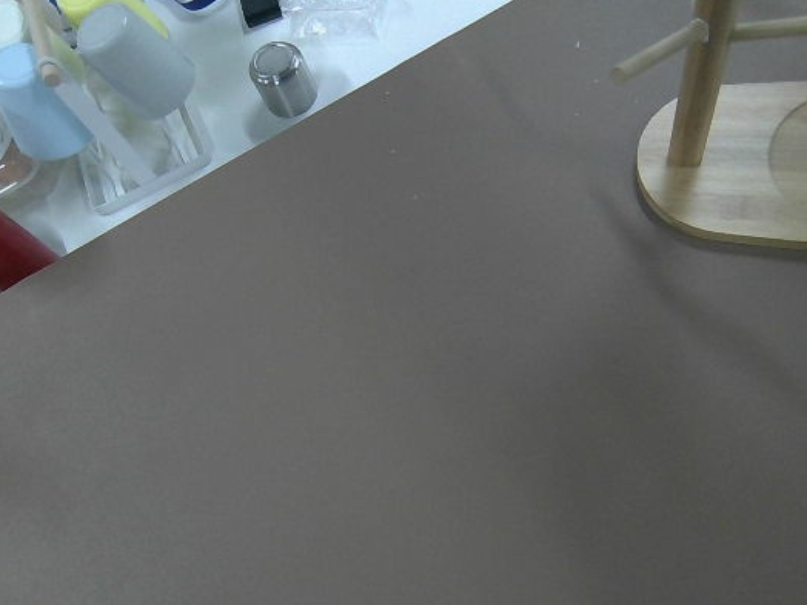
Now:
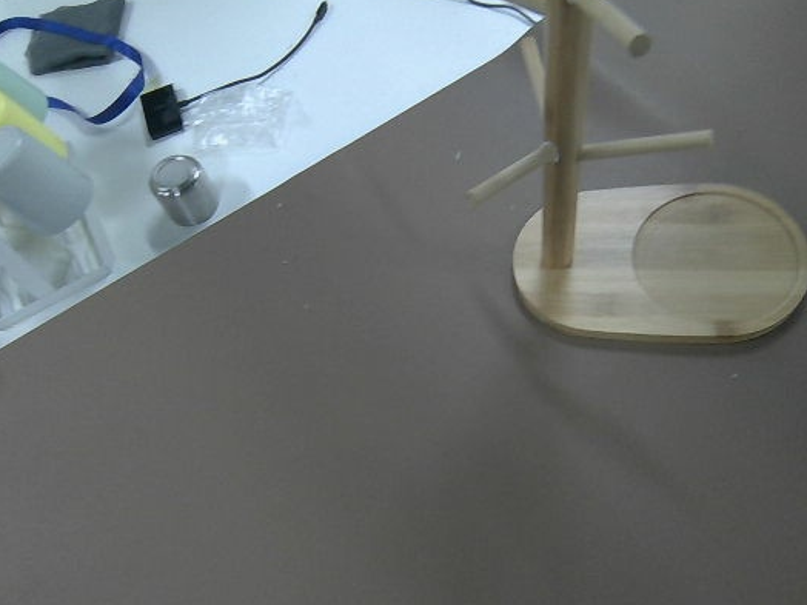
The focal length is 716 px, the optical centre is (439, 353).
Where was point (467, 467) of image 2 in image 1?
[580, 368]
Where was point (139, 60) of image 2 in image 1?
out of view
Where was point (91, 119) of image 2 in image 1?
[187, 4]
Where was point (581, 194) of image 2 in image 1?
[721, 85]
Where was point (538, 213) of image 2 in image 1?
[668, 105]
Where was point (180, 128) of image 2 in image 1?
[278, 15]
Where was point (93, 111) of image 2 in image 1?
out of view
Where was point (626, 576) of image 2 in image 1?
[744, 486]
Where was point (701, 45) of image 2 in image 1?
out of view
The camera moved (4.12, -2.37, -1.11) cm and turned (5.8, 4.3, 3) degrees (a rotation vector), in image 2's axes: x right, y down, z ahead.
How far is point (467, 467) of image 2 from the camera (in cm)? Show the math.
In image 1: (580, 368)
Lens distortion: small
Without the rotation = (580, 368) rotated by (-5.8, -4.3, -3) degrees = (528, 434)
Disparity in x = 528 - 467 = 61 px
Pixels from centre = 528 - 439 = 89 px
Depth = (focal length * move right - pixels from centre * move ahead) / disparity = (716 * 4.12 - 89 * (-1.11)) / 61 = (2949.92 - (-98.79)) / 61 = 3048.71 / 61 = 50.0 cm
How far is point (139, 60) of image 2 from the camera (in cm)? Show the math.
In image 1: out of view, so can't triangulate
Depth by eye: about 89.4 cm
